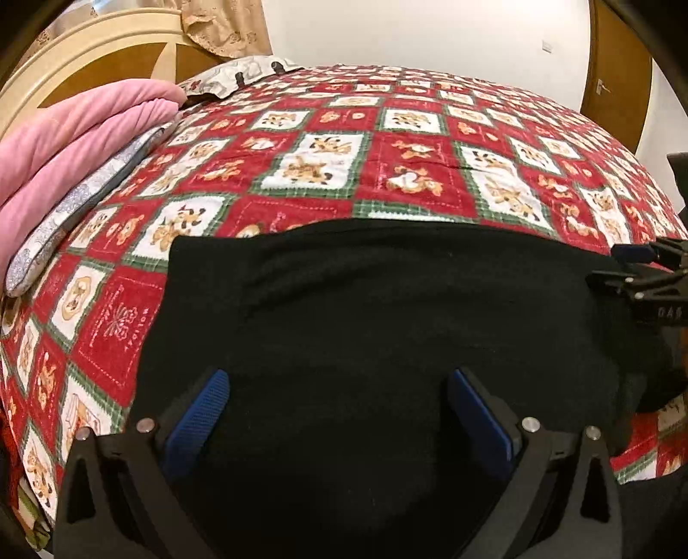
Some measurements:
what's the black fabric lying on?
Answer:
A bed with a patterned cover
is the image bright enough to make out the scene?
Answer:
Yes, the room is well lit and the scene is easy to make out.
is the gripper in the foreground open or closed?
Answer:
Open
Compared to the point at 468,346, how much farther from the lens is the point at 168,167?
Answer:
Roughly 18 cm.
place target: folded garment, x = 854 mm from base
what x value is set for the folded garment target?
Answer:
The x value is 854 mm from base.
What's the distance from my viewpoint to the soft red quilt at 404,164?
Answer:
Roughly 22 cm.
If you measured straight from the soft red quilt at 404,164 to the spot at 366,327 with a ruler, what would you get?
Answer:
Just about 18 cm.
